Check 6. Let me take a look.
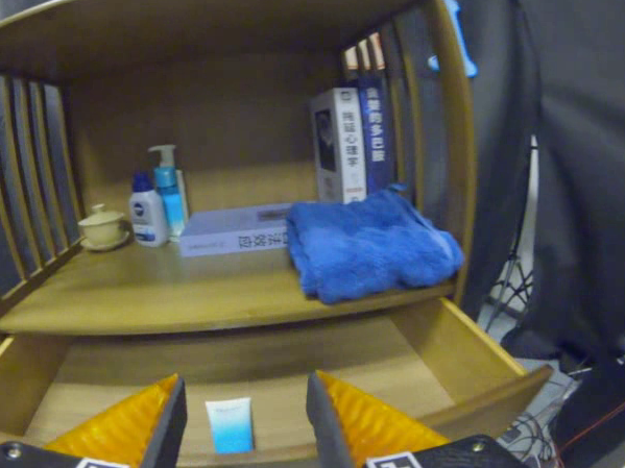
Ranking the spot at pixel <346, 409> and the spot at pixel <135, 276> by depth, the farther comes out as the spot at pixel <135, 276>.
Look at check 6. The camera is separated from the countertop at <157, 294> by 35.8 cm.
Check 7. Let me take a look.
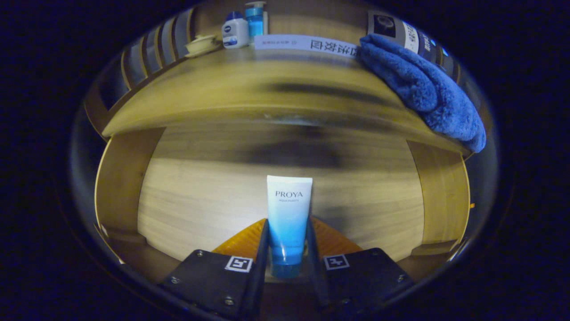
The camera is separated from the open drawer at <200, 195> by 16.2 cm.
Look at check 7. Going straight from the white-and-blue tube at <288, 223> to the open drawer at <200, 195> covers 12.3 cm.
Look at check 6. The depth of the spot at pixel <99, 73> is 47.7 cm.
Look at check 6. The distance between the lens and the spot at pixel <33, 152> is 38.3 cm.
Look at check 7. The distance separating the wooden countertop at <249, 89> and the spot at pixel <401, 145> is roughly 26.0 cm.
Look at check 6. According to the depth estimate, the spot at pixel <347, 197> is 49.5 cm from the camera.
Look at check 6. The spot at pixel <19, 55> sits 26.1 cm from the camera.
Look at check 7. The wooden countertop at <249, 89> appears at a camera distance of 8.6 cm.
